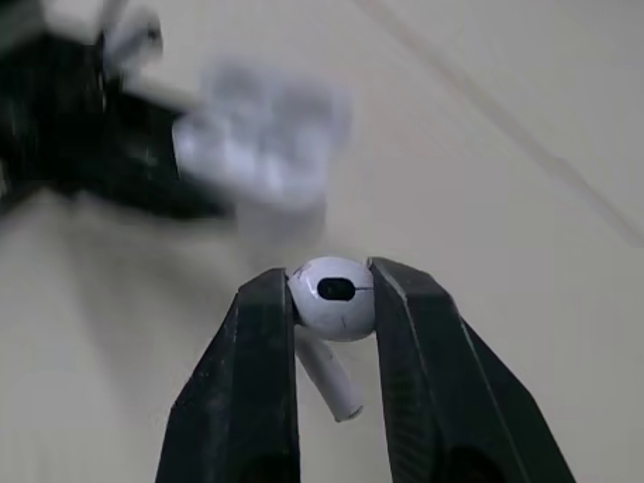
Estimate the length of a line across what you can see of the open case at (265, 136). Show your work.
Physical size ≈ 5.2 cm
Opposite edges: (189, 111), (331, 158)
Size in the image = sqrt((331 - 189)^2 + (158 - 111)^2) = 150 px
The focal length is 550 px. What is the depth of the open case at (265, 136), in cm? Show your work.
Depth = focal length * physical size / size in the image = 550 * 5.2 / 150 = 19.1 cm
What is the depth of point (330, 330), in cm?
9.4
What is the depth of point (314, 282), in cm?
9.5
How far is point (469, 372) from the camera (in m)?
0.07
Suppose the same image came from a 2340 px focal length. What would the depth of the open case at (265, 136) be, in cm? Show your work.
Depth = focal length * physical size / size in the image = 2340 * 5.2 / 150 = 81.1 cm
